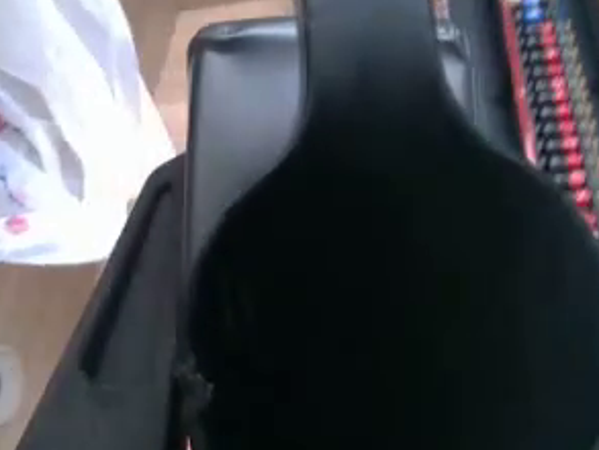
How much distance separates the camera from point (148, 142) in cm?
53.6

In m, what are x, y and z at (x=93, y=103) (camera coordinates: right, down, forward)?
(-0.172, -0.102, 0.543)

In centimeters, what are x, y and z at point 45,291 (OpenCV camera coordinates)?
(-22.3, 5.8, 57.3)

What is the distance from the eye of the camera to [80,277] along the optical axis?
61.5cm

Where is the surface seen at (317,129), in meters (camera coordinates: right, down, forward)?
(0.001, -0.008, 0.056)

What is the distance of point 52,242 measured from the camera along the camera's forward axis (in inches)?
18.67

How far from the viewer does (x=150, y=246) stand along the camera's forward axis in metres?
0.100

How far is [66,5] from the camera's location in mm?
493

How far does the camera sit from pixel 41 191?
54.4 centimetres

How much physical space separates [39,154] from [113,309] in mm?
504

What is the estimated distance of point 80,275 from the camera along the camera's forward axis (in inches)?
24.17

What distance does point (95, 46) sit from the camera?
0.516 meters

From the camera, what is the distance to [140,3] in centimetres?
79.2

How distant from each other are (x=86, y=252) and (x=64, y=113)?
14.6cm
